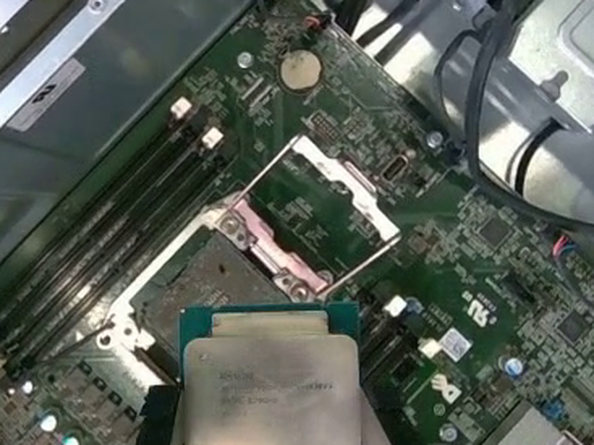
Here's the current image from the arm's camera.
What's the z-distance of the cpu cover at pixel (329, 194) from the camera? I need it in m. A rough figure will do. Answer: 0.32
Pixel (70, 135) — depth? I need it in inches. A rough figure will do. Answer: 10
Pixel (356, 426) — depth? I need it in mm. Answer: 158
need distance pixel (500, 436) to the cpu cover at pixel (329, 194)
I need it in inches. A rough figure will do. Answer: 5
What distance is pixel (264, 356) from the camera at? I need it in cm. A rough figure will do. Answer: 16
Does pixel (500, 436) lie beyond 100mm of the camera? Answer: yes
